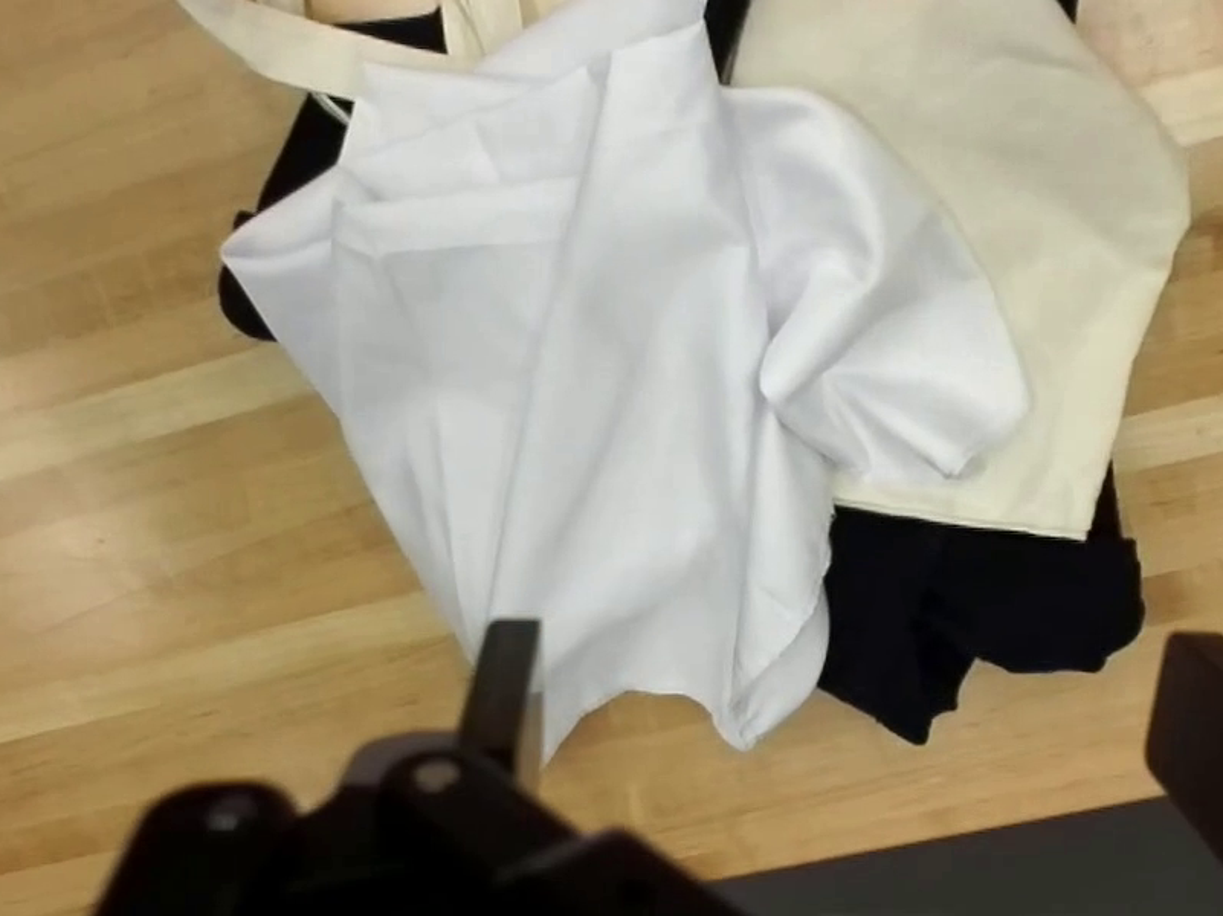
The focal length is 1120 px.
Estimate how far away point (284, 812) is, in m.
0.11
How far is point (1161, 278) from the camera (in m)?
0.43
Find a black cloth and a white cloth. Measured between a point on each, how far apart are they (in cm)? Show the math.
Black cloth: at (950, 597), depth ≈ 46.8 cm
White cloth: at (619, 292), depth ≈ 37.4 cm
Difference in the image plane ≈ 17.2 cm
Depth difference = 46.8 - 37.4 = 9.4 cm
Total distance = √(difference in the image plane² + depth difference²) = √(17.2² + 9.4²) = 19.6 cm
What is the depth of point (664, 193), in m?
0.35
